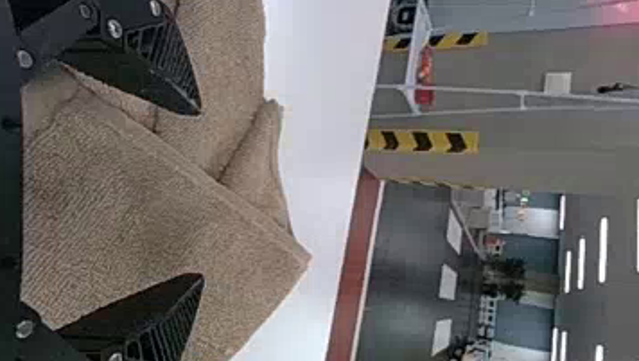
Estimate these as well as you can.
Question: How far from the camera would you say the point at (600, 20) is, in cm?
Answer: 193.2 cm

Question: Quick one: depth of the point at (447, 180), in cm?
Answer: 266.4 cm

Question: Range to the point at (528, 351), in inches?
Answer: 505.9 in

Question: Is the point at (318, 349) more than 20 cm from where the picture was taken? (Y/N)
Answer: Y

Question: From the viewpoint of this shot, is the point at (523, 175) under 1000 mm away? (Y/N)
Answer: N

